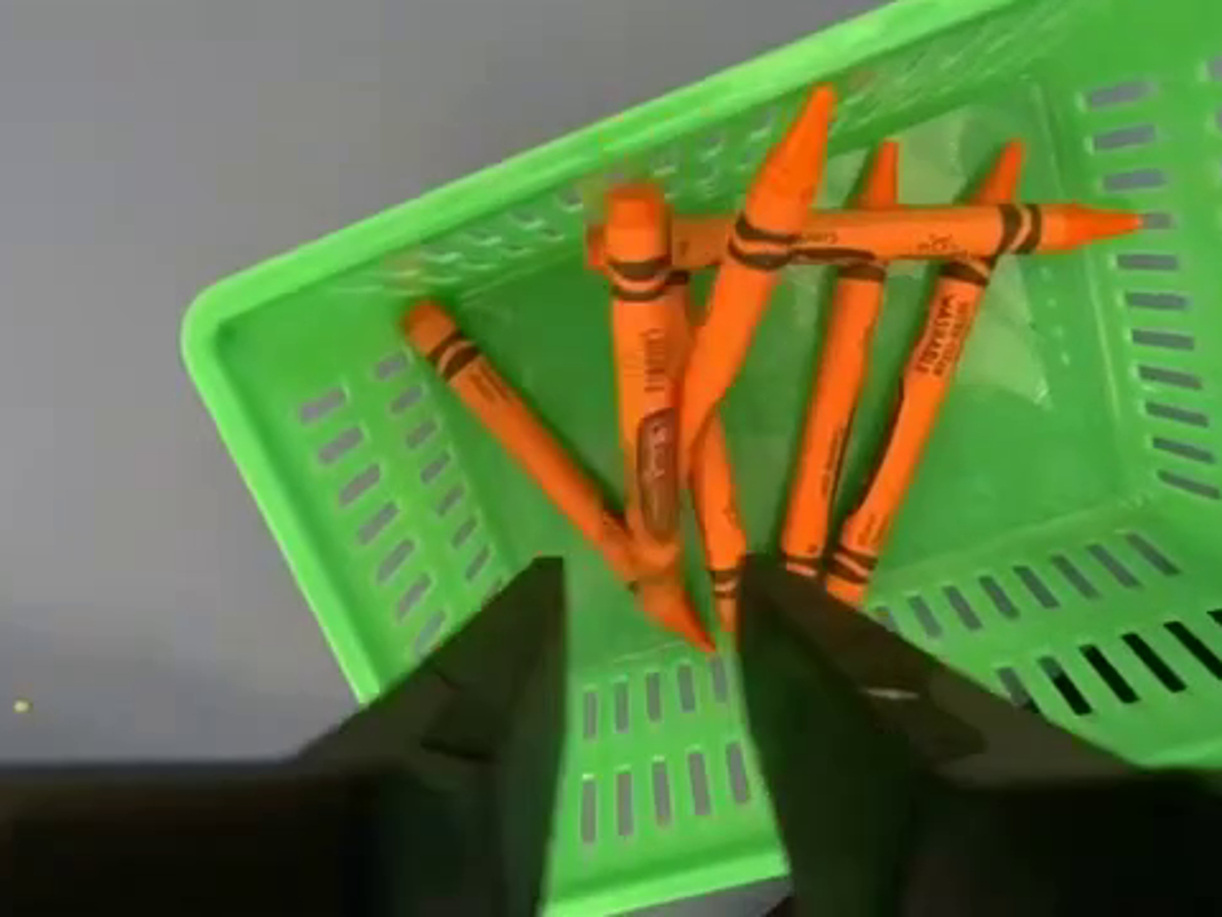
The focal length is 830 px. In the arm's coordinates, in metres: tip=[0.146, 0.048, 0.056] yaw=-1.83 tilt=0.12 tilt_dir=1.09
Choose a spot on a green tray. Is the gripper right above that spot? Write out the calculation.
Green tray: at (316, 406)
Going straight down, the gripper lands at: (664, 503)
Offset right in the picture: about -0.054 m
Offset up in the picture: about 0.018 m
Picture right, in the arm's axes = (cos(yaw), sin(yaw)) = (cos(-1.83), sin(-1.83)) = (-0.256, -0.967)
Picture up, in the arm's axes = (-sin(yaw), cos(yaw)) = (0.967, -0.256)
Move = offset right * picture right + offset up * picture up = -0.054 * (-0.256, -0.967) + 0.018 * (0.967, -0.256) = (0.031, 0.048) m
New position = tip + move = (0.146, 0.048) + (0.031, 0.048) = (0.177, 0.096) m
Length of the move = sqrt(0.031^2 + 0.048^2) = 0.057 m
Lined up (within 0.02 m)? 0.057 >= 0.02, so no
